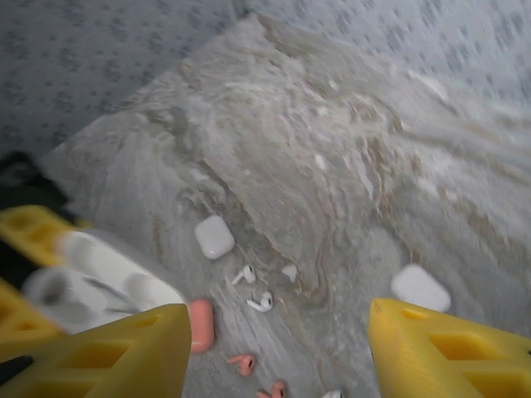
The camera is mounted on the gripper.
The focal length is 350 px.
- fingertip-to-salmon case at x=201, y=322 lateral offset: 9 cm to the left
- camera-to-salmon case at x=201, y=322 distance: 40 cm
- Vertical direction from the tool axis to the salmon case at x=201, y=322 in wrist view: down
